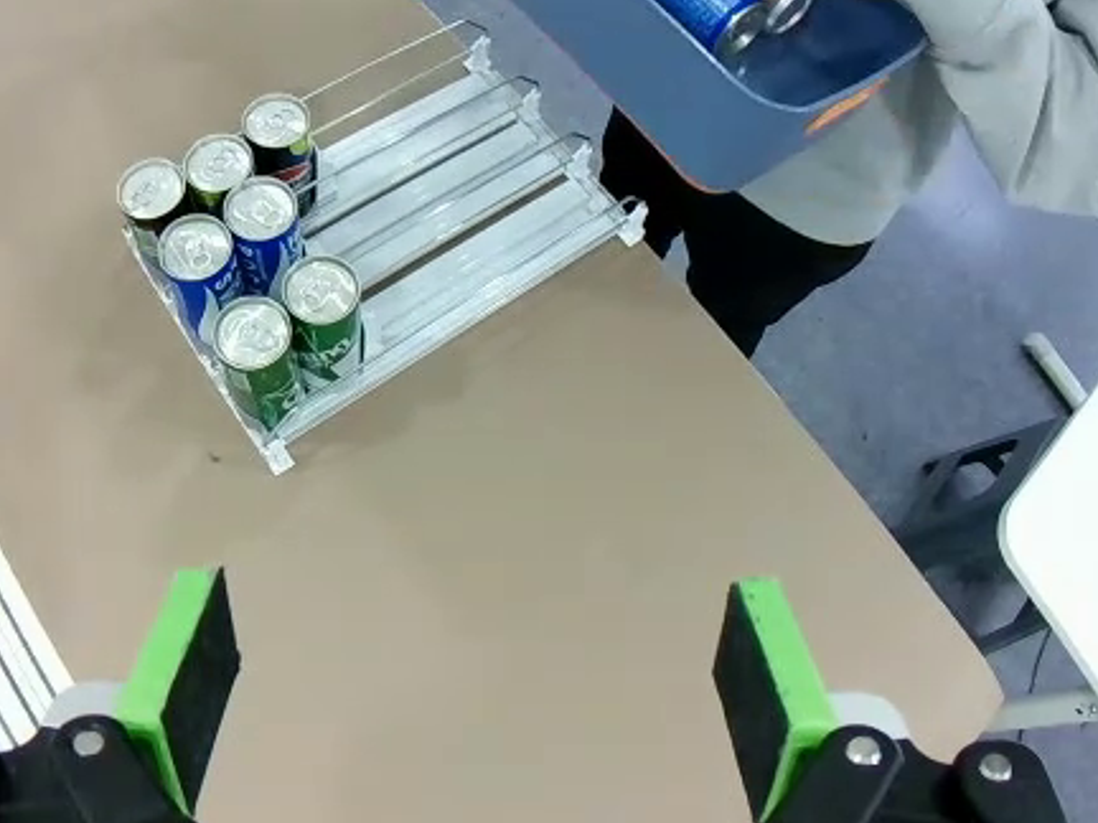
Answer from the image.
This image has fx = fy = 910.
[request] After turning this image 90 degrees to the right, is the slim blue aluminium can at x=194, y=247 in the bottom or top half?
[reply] top
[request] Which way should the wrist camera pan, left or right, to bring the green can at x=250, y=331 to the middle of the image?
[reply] left
